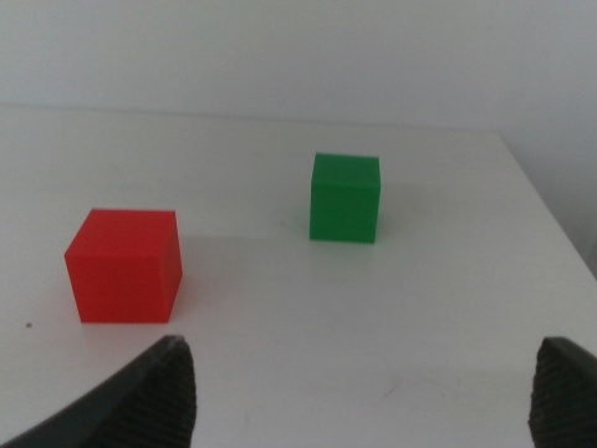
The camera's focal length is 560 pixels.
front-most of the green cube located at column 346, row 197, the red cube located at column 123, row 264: the red cube
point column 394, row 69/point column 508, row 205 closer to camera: point column 508, row 205
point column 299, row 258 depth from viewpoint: 41.8 cm
